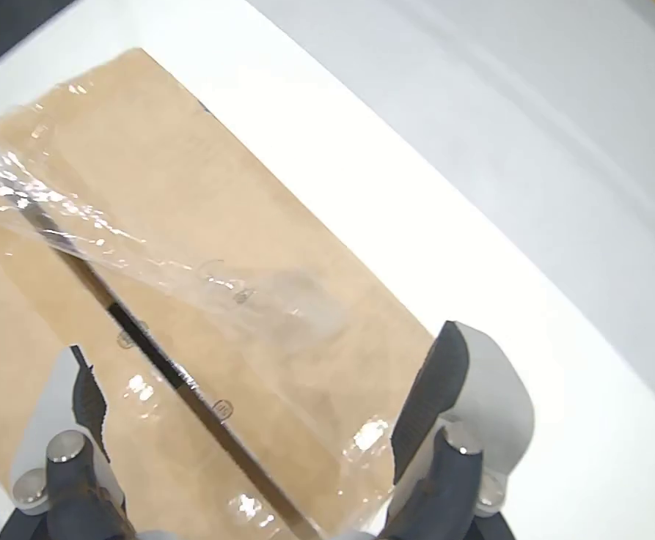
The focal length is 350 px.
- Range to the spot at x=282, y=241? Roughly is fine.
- Approximately 21 centimetres.
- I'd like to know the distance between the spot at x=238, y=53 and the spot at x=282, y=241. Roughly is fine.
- Roughly 34 centimetres.
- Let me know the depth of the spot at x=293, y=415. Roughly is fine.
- 18 centimetres, roughly.
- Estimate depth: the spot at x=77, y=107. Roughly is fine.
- About 22 centimetres from the camera.
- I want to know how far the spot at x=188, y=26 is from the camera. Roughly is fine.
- Its depth is about 43 centimetres.
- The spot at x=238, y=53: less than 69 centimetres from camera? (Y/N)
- Y
